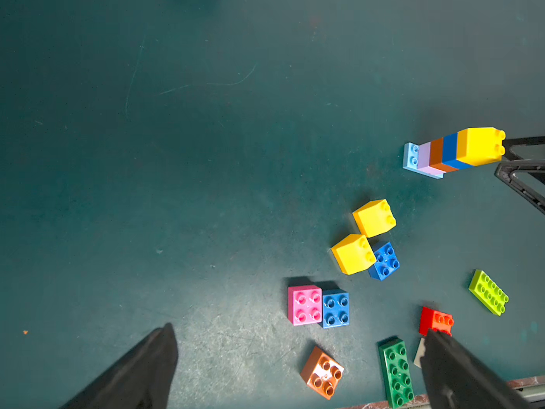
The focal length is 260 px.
The small orange lego brick near (323, 371) lies ahead of the gripper tips, along the gripper axis, by 10.1 centimetres.
As shown by the wrist cam, the gripper reaches the small orange lego brick near (323, 371) in aim by moving down.
To be in line with the small orange lego brick near (323, 371), the fingertips should slide 2.3 centimetres to the right.
